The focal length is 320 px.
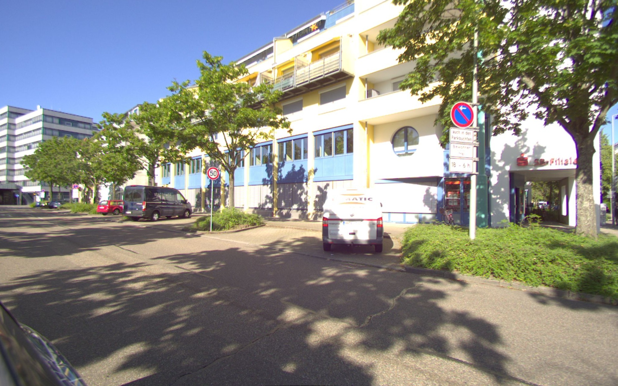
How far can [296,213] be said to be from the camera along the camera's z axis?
2370 centimetres

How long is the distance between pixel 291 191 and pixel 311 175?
241 cm

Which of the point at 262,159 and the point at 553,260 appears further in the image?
the point at 262,159

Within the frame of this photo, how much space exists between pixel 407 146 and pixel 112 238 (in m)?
16.3

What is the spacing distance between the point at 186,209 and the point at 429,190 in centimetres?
1846

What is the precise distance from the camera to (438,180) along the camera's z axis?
19.1 meters

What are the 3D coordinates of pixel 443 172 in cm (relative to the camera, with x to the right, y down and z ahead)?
(815, -112, 1882)

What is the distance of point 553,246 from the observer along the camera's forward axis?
6.08m

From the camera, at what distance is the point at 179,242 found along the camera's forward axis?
469 inches

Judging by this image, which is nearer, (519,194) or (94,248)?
(94,248)

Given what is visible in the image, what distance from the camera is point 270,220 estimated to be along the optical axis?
71.8 feet

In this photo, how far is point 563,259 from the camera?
5724 millimetres

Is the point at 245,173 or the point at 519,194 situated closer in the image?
the point at 519,194

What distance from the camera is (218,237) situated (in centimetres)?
1337

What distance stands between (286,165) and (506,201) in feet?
48.2

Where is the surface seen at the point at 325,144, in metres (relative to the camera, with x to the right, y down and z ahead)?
(1.65, -3.47, 24.27)

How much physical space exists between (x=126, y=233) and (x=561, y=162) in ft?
70.2

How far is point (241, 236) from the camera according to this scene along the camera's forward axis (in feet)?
45.6

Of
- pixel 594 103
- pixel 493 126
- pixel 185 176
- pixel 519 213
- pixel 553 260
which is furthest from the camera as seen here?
pixel 185 176

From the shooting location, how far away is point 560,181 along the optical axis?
25.0m

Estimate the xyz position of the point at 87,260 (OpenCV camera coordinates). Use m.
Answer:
(-5.44, 1.66, 8.07)

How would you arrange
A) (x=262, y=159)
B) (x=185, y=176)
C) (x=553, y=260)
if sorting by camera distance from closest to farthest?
(x=553, y=260) → (x=262, y=159) → (x=185, y=176)

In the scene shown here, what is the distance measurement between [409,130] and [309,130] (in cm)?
690
